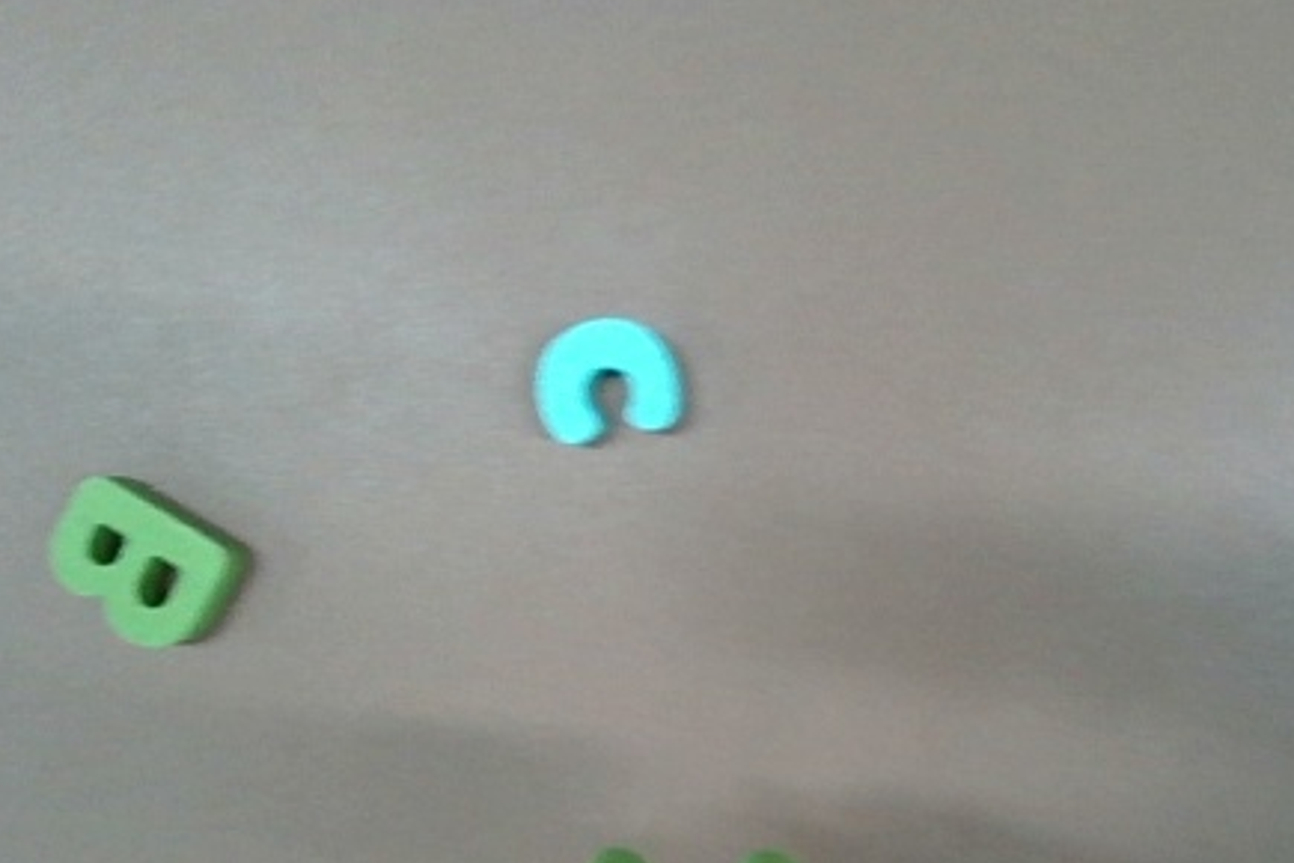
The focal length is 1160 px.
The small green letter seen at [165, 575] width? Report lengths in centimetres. 3.4 centimetres
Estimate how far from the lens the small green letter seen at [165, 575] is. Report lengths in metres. 0.218 metres
